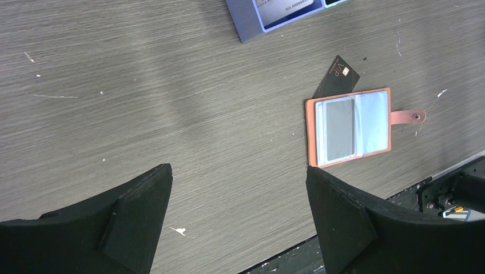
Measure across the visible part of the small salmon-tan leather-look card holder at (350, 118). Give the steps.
Actual size ≈ 10.5 cm
Edges: (359, 91), (370, 155)
Size in pixels = √((370 − 359)² + (155 − 91)²) = 65 px
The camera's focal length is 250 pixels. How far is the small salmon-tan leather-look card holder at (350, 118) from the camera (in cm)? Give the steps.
Distance from the camera = focal length × actual size / size in pixels = 250 × 10.5 / 65 = 40.4 cm
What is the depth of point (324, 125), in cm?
35.2
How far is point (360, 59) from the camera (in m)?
0.37
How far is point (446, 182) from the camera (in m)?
0.47
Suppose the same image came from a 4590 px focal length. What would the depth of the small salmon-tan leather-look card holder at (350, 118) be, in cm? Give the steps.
Distance from the camera = focal length × actual size / size in pixels = 4590 × 10.5 / 65 = 741.5 cm
